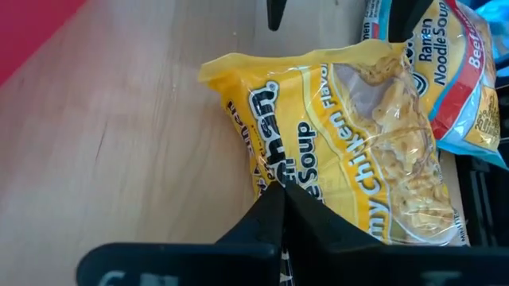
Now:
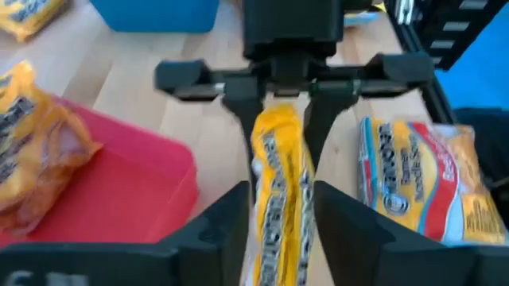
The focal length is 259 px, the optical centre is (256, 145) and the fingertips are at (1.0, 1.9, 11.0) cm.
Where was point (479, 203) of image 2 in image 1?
[494, 100]
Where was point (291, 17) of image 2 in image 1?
out of view
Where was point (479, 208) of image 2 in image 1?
[493, 106]
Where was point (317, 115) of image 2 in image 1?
out of view
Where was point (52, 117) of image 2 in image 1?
out of view
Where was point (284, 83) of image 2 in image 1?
out of view
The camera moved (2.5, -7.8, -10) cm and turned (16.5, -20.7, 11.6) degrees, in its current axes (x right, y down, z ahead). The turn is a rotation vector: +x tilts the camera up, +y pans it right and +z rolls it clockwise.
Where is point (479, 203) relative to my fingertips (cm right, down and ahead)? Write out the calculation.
Same point in image 1: (494, 100)
Lens distortion: small
Corrected for the turn = (494, 100) rotated by (-16.5, 20.7, -11.6) degrees = (725, 87)
Parallax in x = 725 - 479 = 246 px
Pixels from centre = 725 - 256 = 469 px
Depth = (focal length × move right - pixels from centre × move ahead) / parallax = (259 × 2.5 - 469 × (-10)) / 246 = (647.5 - (-4690)) / 246 = 5337.5 / 246 = 21.7 cm
Right of the camera ≈ 19.0 cm
Down from the camera ≈ 4.9 cm
From the fingertips = (right, down, depth) - fingertips = (19.0, 4.9, 21.7) - (1.0, 1.9, 11.0) = (18.0, 3.0, 10.7) cm
If I closed now, would that point be between the fingertips? no
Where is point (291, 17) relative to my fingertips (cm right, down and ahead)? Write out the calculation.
Same point in image 1: out of view, so can't triangulate
Estimated depth ≈ 12.5 cm
Right of the camera = (x - centre x) × depth / focal length = (291 - 256) × 12.5 / 259 = 1.7 cm
Down from the camera = (y - centre y) × depth / focal length = (17 - 145) × 12.5 / 259 = -6.2 cm
From the fingertips = (right, down, depth) - fingertips = (1.7, -6.2, 12.5) - (1.0, 1.9, 11.0) = (0.7, -8.1, 1.5) cm
If I closed now, would that point be between the fingertips? no
